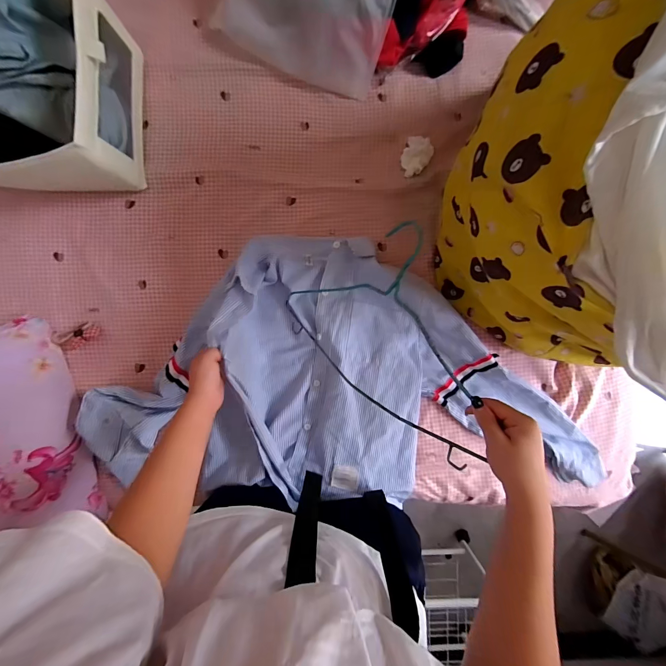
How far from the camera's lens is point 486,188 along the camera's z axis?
0.407 m

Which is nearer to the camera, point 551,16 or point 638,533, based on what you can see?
point 551,16

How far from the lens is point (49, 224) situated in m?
0.626

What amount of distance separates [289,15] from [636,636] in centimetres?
210.4

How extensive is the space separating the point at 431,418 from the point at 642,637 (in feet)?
4.544

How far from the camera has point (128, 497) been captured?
34.7 centimetres

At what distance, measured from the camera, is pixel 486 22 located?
27.84 inches

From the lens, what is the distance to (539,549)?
1.017 feet

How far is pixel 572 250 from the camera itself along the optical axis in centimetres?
30.0

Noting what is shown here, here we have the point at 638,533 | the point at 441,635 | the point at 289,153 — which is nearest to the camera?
the point at 441,635

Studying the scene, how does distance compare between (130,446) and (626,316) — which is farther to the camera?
(130,446)

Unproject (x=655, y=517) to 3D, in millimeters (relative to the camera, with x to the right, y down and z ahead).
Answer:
(1252, 714, 1267)

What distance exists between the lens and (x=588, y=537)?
4.135 ft

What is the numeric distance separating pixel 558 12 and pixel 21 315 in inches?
35.89

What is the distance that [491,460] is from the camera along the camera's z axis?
0.348 m

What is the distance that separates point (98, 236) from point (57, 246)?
0.076 meters

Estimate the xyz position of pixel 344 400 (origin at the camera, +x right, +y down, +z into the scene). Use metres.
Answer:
(0.022, 0.125, 0.610)

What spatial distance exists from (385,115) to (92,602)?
31.77 inches

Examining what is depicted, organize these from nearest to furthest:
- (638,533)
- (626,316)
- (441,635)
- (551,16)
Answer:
(626,316), (551,16), (441,635), (638,533)

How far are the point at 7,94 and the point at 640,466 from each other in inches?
81.82

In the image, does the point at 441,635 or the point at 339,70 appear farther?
the point at 339,70

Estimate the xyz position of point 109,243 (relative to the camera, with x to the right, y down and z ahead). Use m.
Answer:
(-0.433, -0.173, 0.631)

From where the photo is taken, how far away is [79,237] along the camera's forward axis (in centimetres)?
62.7
